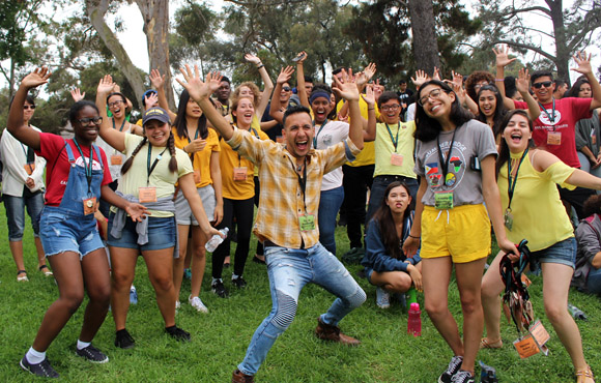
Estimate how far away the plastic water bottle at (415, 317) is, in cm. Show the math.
Opposite edges: (414, 302), (414, 336)
True size ≈ 33.9 cm
Apparent size = 336 − 302 = 34 px
Focal length ≈ 470 px
Distance = focal length × true size ÷ apparent size = 470 × 33.9 ÷ 34 = 468.6 cm
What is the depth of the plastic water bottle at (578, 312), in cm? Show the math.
Opposite edges: (567, 306), (587, 319)
True size ≈ 24.3 cm
Apparent size = √((587 − 567)² + (319 − 306)²) = 24 px
Distance = focal length × true size ÷ apparent size = 470 × 24.3 ÷ 24 = 475.9 cm
